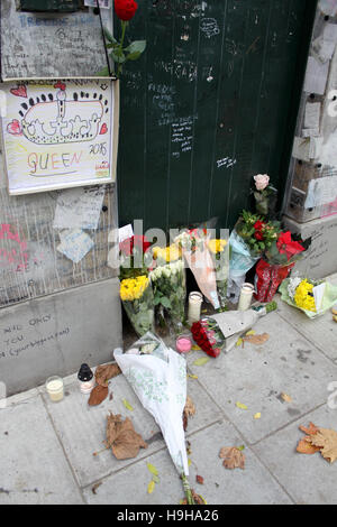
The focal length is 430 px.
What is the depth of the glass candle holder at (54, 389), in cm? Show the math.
Opposite edges: (54, 376), (54, 401)
Physical size: about 17.8 cm
Apparent size = 401 - 376 = 25 px
Distance = focal length * physical size / apparent size = 430 * 17.8 / 25 = 306.2 cm
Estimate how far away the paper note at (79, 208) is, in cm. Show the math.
Opposite edges: (55, 208), (102, 208)
Physical size: about 30.3 cm
Apparent size = 102 - 55 = 47 px
Distance = focal length * physical size / apparent size = 430 * 30.3 / 47 = 277.2 cm
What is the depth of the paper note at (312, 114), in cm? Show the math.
Opposite edges: (313, 102), (311, 129)
Physical size: about 23.3 cm
Apparent size = sqrt((313 - 311)^2 + (129 - 102)^2) = 27 px
Distance = focal length * physical size / apparent size = 430 * 23.3 / 27 = 371.1 cm
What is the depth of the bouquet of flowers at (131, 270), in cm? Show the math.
Opposite edges: (133, 236), (129, 278)
Physical size: about 31.9 cm
Apparent size = sqrt((133 - 129)^2 + (278 - 236)^2) = 42 px
Distance = focal length * physical size / apparent size = 430 * 31.9 / 42 = 326.6 cm
